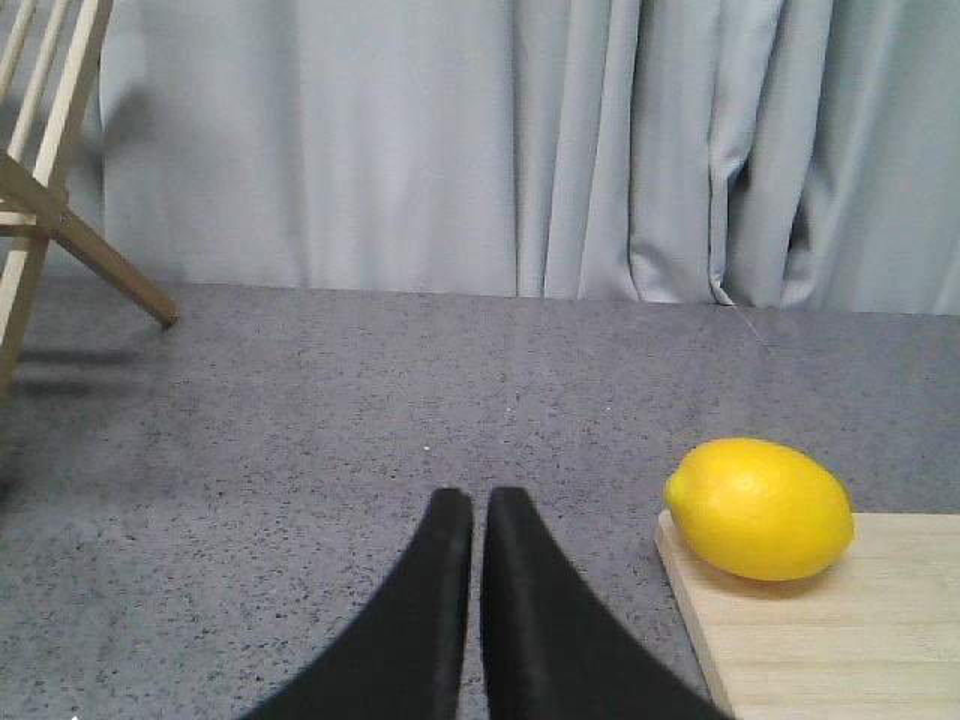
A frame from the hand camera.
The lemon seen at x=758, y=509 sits 13 inches from the camera.
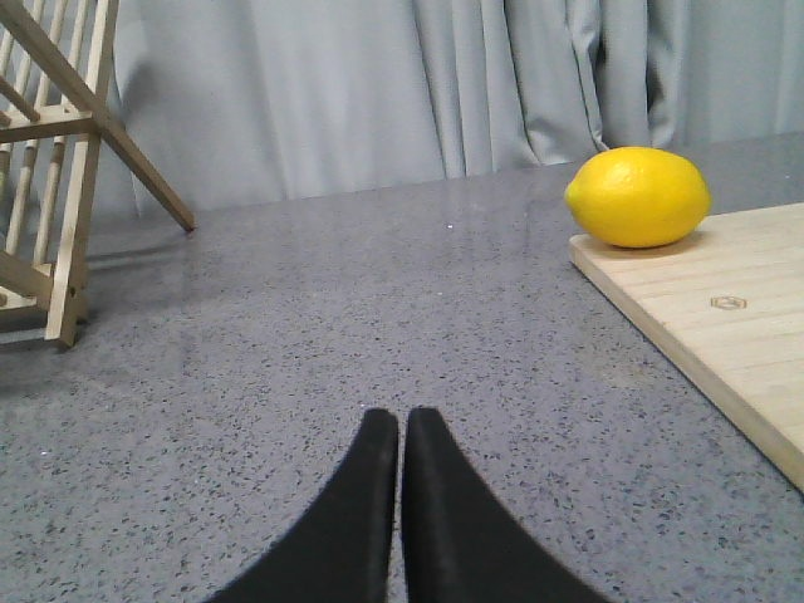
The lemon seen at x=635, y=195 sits 15 inches from the camera.
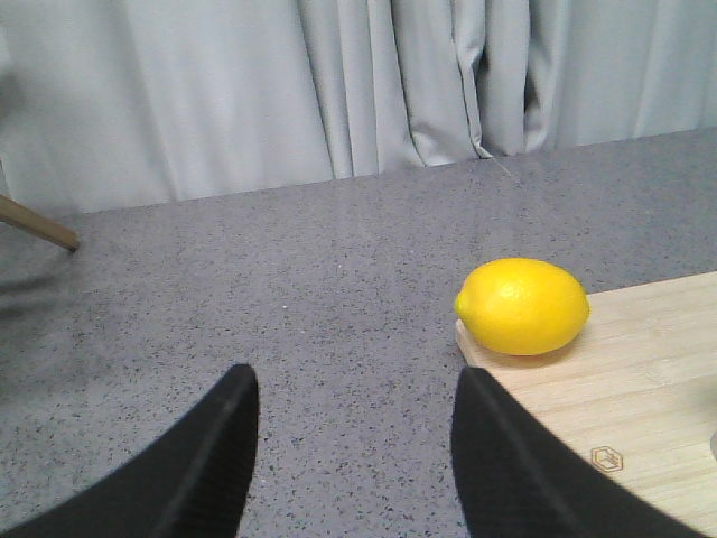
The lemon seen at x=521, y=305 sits 13 inches from the camera.
